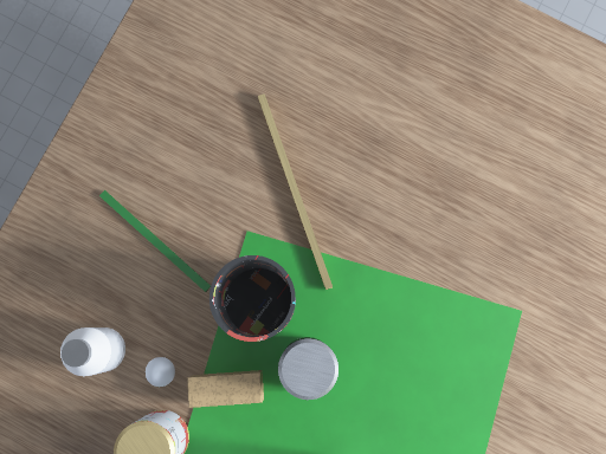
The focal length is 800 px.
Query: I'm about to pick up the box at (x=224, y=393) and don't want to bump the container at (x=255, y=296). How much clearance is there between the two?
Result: Around 3.8 cm
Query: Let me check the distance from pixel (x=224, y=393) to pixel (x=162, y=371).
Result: Around 8.2 cm
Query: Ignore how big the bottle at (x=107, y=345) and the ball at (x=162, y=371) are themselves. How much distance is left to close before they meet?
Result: Around 3.3 cm
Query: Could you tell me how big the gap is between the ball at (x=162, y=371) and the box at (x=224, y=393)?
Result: Around 2.1 cm
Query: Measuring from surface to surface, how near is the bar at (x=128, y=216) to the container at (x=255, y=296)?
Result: Around 1.7 cm
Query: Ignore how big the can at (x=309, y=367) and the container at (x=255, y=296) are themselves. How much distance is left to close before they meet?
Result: Around 1.8 cm
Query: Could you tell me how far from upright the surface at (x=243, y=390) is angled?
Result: Around 90°
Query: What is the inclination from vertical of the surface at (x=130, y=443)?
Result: Around 90°
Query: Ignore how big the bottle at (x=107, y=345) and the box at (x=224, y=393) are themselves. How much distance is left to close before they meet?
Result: Around 8.9 cm
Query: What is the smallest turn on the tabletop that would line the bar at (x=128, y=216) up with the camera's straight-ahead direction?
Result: Around 49°
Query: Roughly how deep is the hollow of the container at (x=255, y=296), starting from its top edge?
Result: Around 13.0 cm
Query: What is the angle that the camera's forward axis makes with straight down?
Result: Around 7°
